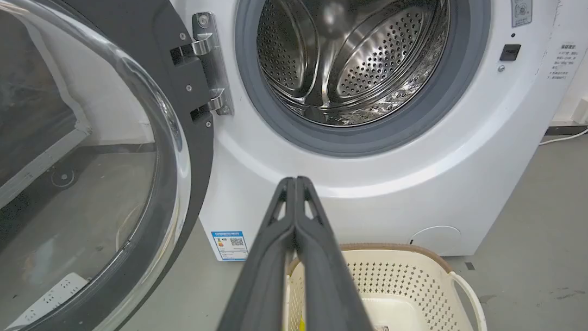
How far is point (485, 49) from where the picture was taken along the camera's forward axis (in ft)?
1.127

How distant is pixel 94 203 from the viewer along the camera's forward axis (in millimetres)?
278

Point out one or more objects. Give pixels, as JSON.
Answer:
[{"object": "door", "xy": [65, 160]}]

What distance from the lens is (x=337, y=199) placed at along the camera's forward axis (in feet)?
1.626

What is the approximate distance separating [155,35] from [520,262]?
0.848 metres

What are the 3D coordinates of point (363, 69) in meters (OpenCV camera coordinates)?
(0.187, -0.259, 0.714)

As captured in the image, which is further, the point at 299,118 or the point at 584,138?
the point at 584,138

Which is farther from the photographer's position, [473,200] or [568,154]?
[568,154]

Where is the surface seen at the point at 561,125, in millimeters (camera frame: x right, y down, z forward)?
(1019, -153, 943)

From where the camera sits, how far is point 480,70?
36.5 cm

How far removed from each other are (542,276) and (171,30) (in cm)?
85.9

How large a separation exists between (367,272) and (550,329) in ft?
1.271

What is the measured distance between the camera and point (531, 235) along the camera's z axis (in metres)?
0.658

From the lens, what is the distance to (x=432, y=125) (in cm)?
42.0

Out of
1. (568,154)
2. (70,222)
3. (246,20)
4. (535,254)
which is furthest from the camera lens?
(568,154)

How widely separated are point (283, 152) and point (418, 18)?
47.1 cm

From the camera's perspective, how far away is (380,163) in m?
0.465

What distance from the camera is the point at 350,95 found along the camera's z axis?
2.472 ft
